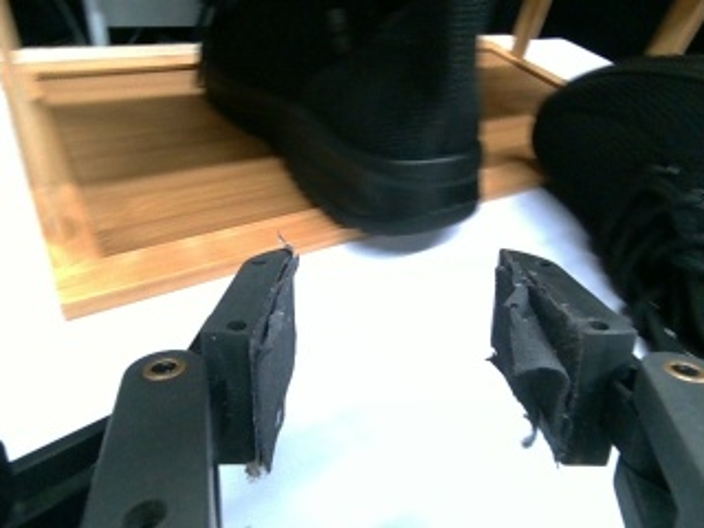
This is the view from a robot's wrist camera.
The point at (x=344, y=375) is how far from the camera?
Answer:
Around 18.2 centimeters.
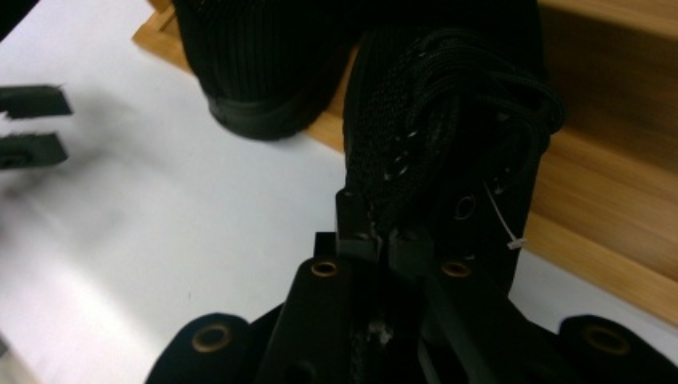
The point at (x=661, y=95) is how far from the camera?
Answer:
Around 21.2 centimeters.
